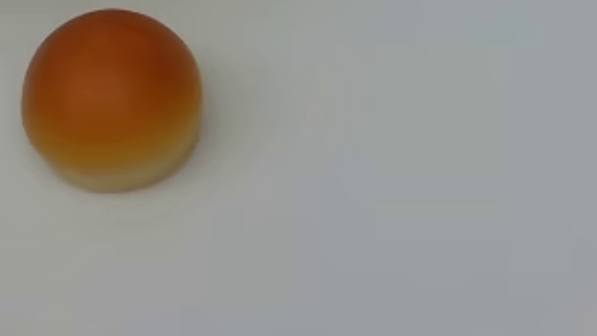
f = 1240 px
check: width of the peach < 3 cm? No.
